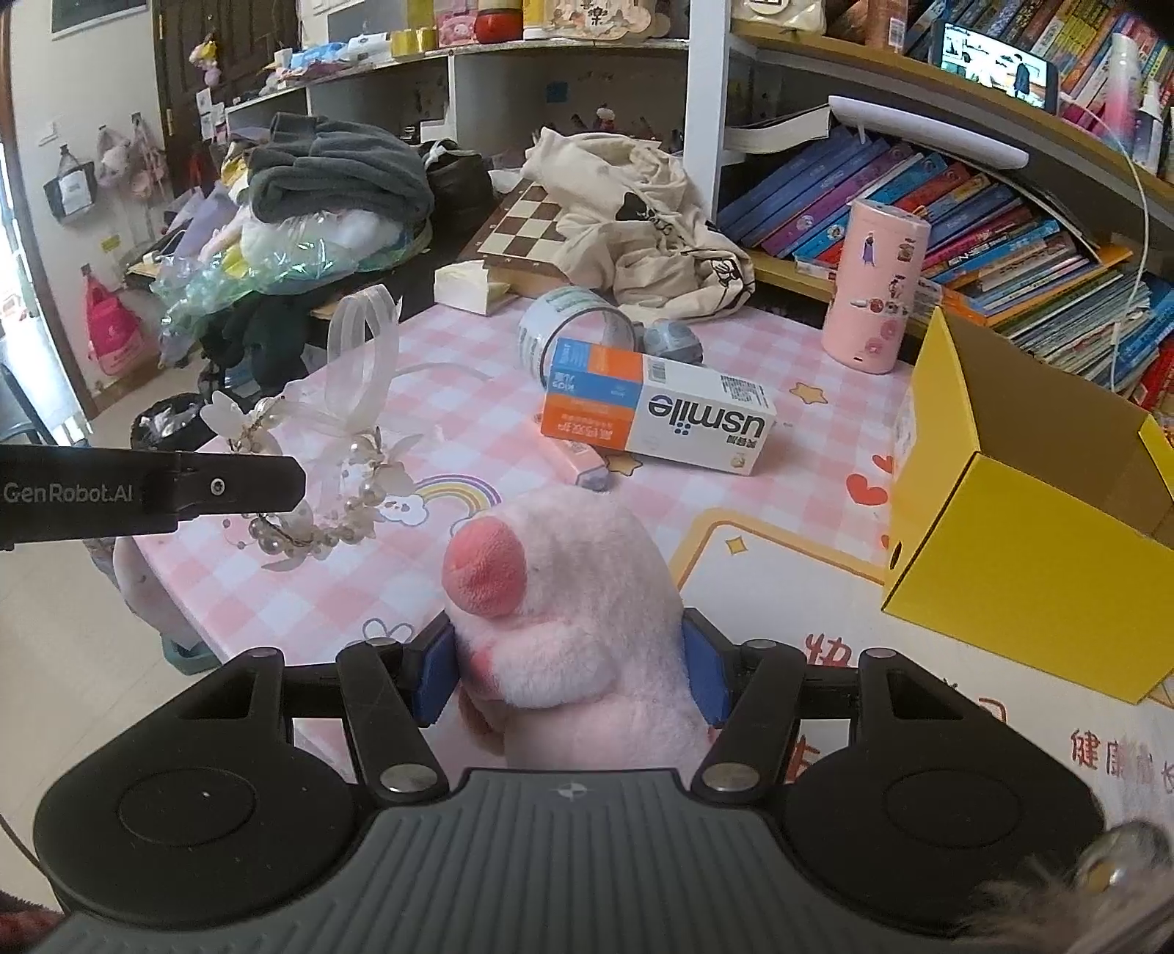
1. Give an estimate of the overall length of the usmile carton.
15.0 centimetres
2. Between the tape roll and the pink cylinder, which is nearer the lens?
the tape roll
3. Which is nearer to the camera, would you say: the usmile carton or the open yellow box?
the open yellow box
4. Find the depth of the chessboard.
56.8 centimetres
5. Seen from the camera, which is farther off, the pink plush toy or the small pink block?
the small pink block
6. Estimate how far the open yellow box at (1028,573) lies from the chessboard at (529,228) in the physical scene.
56.9 centimetres
